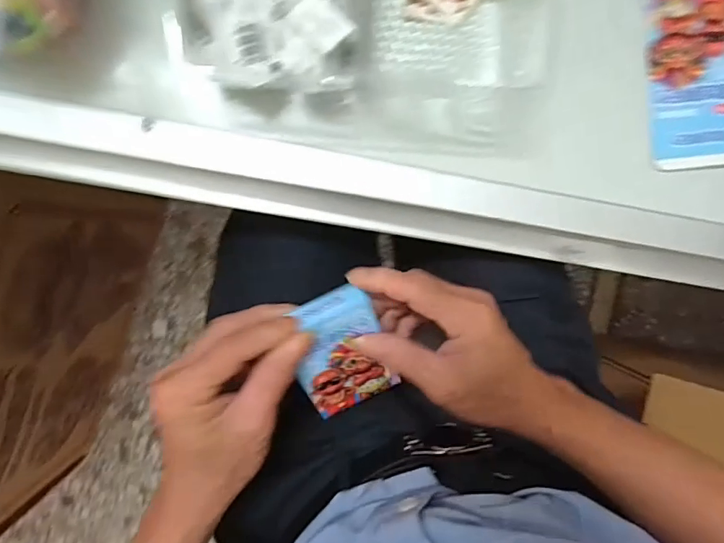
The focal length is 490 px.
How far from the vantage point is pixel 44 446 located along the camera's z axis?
0.759m

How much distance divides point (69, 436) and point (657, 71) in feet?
3.167

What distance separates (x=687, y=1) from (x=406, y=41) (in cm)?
19.5

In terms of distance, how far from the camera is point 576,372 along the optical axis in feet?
1.387

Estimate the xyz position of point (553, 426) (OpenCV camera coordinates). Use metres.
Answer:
(0.123, 0.100, 0.320)

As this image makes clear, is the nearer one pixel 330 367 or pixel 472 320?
pixel 472 320

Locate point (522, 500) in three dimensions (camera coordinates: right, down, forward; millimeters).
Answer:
(97, 139, 300)

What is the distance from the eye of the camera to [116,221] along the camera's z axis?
31.04 inches

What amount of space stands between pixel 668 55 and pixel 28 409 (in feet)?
2.671

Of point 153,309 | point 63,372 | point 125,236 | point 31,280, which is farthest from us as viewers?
point 153,309

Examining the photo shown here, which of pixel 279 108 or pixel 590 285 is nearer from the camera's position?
pixel 279 108

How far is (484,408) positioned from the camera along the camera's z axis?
12.48 inches

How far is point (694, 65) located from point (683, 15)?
0.111ft

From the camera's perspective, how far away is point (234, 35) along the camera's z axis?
28.6cm

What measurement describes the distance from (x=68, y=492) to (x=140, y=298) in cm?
42.4

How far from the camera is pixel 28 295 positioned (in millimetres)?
589

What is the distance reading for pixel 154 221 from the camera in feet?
3.076

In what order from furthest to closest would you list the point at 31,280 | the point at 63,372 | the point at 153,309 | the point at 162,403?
1. the point at 153,309
2. the point at 63,372
3. the point at 31,280
4. the point at 162,403

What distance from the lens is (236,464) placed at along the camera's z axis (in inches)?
11.65

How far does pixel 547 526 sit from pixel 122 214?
2.483ft

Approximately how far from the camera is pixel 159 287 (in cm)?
97.5

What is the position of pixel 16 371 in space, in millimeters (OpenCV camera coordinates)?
(-427, 123, 607)

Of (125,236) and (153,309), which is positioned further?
(153,309)
